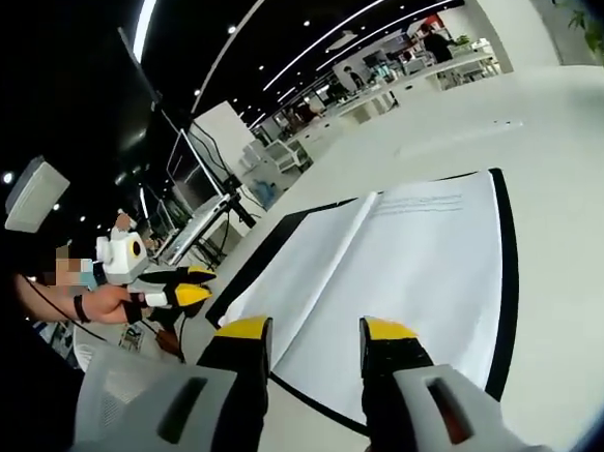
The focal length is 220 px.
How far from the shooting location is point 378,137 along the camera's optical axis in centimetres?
63.9

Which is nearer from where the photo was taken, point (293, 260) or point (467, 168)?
point (467, 168)

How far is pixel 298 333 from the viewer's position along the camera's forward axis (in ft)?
0.69

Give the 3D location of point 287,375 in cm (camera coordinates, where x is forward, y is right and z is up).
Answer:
(17.3, -1.6, -14.3)

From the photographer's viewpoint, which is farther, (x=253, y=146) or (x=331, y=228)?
(x=253, y=146)

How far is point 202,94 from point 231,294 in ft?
14.79

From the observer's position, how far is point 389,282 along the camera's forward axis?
0.19 m

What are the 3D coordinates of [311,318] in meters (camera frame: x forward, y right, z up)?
(0.219, 0.009, -0.098)

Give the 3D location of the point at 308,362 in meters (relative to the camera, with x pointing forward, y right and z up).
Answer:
(0.173, 0.004, -0.126)

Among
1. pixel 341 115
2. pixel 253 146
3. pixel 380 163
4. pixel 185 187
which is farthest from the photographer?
pixel 253 146

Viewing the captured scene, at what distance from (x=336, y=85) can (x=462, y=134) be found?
17.876ft

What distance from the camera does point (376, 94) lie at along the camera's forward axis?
81.45 inches

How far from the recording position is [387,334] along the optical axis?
9.0 centimetres

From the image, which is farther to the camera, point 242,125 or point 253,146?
point 242,125

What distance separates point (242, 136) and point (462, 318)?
4.85 m

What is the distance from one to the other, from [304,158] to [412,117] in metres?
2.81

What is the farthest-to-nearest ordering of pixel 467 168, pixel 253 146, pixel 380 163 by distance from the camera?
pixel 253 146, pixel 380 163, pixel 467 168

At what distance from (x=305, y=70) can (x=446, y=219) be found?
19.770 ft

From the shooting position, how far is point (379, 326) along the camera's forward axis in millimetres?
97

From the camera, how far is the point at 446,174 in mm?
270

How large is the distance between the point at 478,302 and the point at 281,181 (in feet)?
12.21

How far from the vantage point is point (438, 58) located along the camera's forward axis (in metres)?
2.52

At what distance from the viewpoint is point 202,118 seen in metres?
3.91
